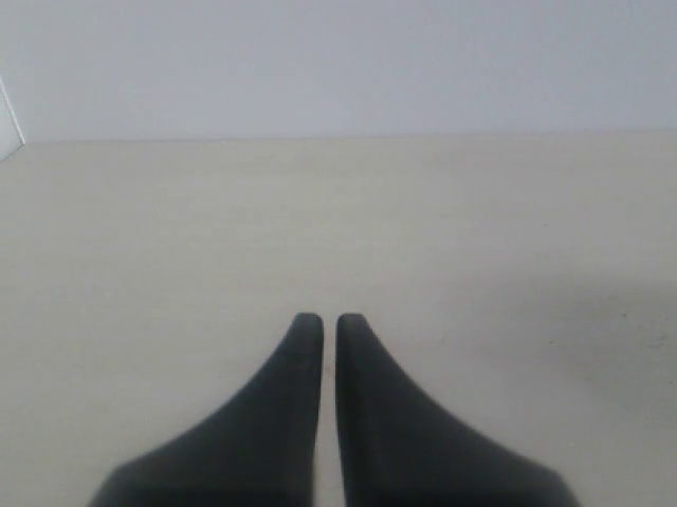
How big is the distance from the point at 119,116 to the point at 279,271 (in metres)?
0.374

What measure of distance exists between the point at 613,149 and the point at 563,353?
1.180 feet

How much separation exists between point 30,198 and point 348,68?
391mm

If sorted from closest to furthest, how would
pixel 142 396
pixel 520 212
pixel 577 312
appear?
pixel 142 396 < pixel 577 312 < pixel 520 212

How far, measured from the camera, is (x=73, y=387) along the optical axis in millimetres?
353

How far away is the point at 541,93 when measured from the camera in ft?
2.099

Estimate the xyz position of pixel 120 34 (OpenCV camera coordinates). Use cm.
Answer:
(-25.4, -23.0, 61.8)

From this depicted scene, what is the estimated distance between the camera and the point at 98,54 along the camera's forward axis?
2.074ft

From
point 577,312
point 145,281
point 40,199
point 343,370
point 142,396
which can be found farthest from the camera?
point 40,199

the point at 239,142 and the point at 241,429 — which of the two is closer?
the point at 241,429

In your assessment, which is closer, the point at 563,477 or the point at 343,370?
the point at 343,370

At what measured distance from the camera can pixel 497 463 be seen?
0.198 ft

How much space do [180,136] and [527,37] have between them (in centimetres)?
44.5

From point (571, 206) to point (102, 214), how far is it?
0.475m

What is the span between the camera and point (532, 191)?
1.784ft

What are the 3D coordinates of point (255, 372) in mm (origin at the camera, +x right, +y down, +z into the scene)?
(-55, 97, 355)

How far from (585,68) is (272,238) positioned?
0.427 metres

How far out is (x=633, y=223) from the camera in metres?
0.487

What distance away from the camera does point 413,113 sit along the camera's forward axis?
2.163ft

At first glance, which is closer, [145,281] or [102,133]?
[145,281]

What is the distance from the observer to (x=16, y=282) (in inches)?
17.81

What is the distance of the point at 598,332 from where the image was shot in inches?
14.67

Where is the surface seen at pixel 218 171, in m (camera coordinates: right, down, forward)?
(-0.140, -0.069, 0.617)
